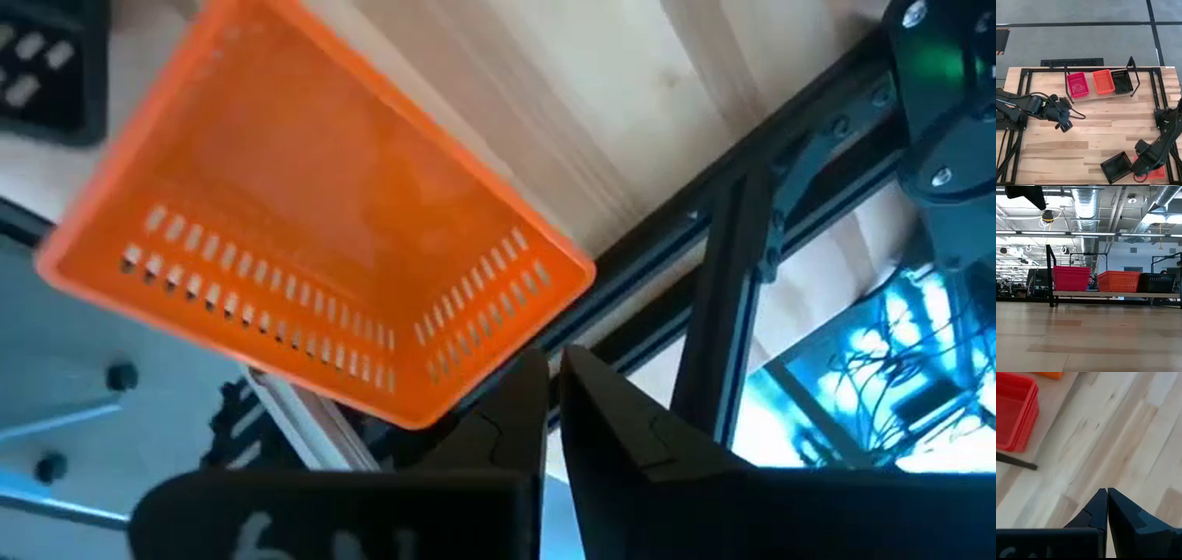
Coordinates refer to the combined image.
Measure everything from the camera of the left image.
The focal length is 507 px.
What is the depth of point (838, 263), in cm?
34.5
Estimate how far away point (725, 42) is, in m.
0.230
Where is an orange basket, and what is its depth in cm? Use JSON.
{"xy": [311, 266], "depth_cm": 23.8}
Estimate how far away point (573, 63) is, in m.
0.217
